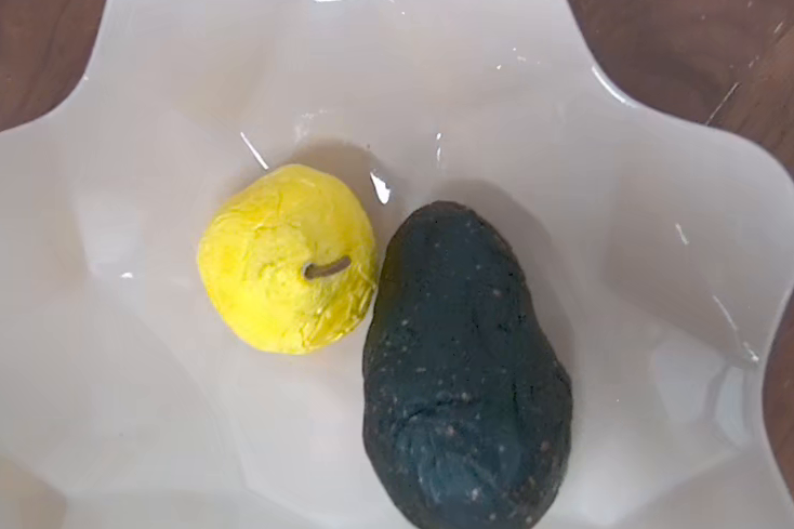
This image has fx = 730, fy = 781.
Suppose you tipped the photo onto its side so its top edge faced right. Which of the avocado or the small fruit at <288, 259> would sit nearer the left edge?

The avocado.

If someone behind the camera can't find the small fruit at <288, 259>, should I say check to the right or left of the avocado?

Left.

If this picture were rotated 90 degrees counterclockwise, which of the avocado or the small fruit at <288, 259> would be further left?

The small fruit.

If a robot told to pick up whichever of the avocado or the small fruit at <288, 259> is on the left grabbed the wrong one, which did it grab?

The avocado.

